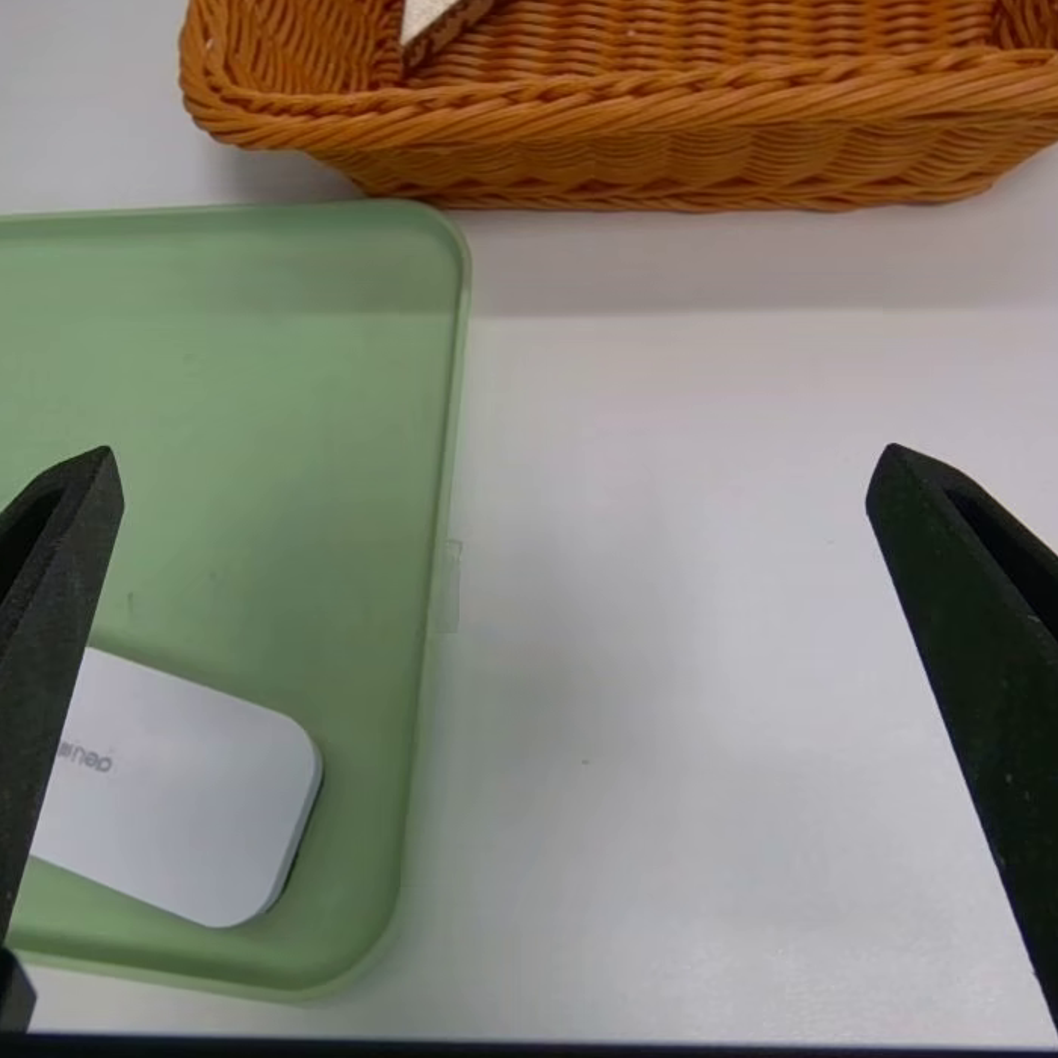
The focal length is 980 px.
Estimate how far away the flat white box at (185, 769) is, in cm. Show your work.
Physical size ≈ 6.0 cm
Edge pixels: (138, 900), (214, 691)
Apparent size = √((214 − 138)² + (900 − 691)²) = 222 px
Distance = focal length × physical size / apparent size = 980 × 6.0 / 222 = 26.5 cm
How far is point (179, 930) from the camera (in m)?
0.291
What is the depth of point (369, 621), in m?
0.316
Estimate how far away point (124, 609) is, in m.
0.335
